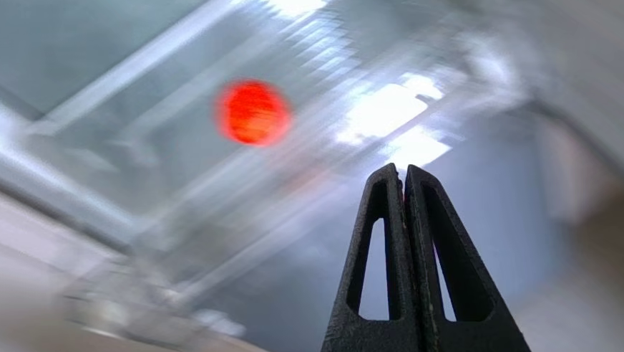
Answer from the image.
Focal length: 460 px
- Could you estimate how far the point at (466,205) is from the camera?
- 77.5 cm.
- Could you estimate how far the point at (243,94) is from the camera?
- 58.7 cm.
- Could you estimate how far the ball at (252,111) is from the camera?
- 59.6 cm.
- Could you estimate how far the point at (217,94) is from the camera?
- 58.3 cm.
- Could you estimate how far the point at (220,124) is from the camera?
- 60.7 cm.
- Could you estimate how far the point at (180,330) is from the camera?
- 50.5 cm.
